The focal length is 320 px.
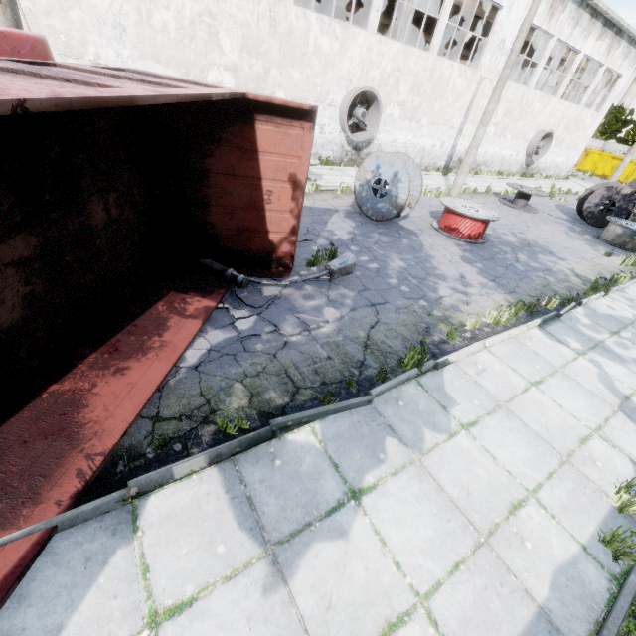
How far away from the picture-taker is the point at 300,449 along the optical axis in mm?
3793

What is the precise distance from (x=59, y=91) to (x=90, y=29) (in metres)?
11.6

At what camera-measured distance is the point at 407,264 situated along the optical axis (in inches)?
336

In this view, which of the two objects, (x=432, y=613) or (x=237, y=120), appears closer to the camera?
(x=432, y=613)

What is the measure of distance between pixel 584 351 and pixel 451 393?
12.9 feet

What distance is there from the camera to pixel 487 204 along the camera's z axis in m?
16.1

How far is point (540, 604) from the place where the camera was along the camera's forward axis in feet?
9.86

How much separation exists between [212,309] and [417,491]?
13.1ft

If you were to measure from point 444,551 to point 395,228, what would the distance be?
928 cm

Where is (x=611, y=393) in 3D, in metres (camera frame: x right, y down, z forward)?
(5.32, 1.36, 5.76)

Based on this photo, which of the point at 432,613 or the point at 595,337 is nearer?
the point at 432,613

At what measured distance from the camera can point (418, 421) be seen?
4.45 meters

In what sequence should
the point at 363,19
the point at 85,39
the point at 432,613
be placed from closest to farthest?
the point at 432,613
the point at 85,39
the point at 363,19

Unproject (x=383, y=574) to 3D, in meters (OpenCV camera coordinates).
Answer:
(0.61, 2.39, 2.96)

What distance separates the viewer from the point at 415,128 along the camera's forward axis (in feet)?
58.7

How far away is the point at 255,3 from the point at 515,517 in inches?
625

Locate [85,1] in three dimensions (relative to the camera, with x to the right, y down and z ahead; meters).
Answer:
(-6.68, -9.11, 9.15)

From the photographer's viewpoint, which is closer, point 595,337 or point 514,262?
point 595,337

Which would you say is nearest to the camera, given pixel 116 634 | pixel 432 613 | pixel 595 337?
pixel 116 634

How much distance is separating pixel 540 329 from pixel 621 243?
11.4m

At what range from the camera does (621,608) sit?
117 inches

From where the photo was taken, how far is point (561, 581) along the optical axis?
3191 millimetres

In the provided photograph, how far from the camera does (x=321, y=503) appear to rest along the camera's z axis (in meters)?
3.36
